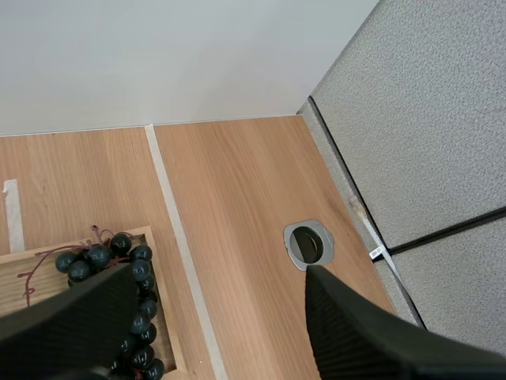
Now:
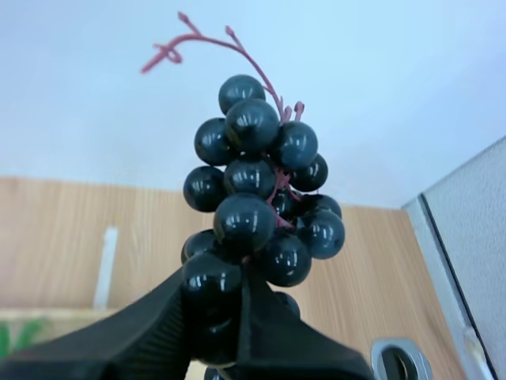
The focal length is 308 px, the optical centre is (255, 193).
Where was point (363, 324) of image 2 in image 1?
[274, 215]
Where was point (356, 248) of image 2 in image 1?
[260, 155]
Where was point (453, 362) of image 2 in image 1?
[349, 228]
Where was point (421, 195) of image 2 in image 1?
[310, 97]
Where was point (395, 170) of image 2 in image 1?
[279, 76]
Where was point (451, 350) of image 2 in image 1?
[348, 220]
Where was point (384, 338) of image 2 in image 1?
[293, 223]
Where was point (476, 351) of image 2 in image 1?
[359, 212]
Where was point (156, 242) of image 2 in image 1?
[62, 184]
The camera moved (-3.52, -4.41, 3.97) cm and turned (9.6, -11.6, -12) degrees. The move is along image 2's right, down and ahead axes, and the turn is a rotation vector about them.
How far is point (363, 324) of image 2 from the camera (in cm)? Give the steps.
In image 1: (274, 215)
Lens distortion: small
Without the rotation = (274, 215) rotated by (-9.6, 11.6, 12) degrees = (328, 280)
Disparity in y = 280 − 324 = -44 px
Pixels from centre = 280 − 193 = 87 px
Depth = (focal length × move down − pixels from centre × move ahead) / disparity = (308 × (-4.41) − 87 × 3.97) / (-44) = (-1358.28 − 345.39) / (-44) = -1703.67 / (-44) = 38.7 cm
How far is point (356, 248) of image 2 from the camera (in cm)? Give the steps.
In image 1: (260, 155)
Lens distortion: small
Without the rotation = (260, 155) rotated by (-9.6, 11.6, 12) degrees = (325, 215)
Disparity in y = 215 − 248 = -33 px
Pixels from centre = 215 − 193 = 22 px
Depth = (focal length × move down − pixels from centre × move ahead) / disparity = (308 × (-4.41) − 22 × 3.97) / (-33) = (-1358.28 − 87.34) / (-33) = -1445.62 / (-33) = 43.8 cm
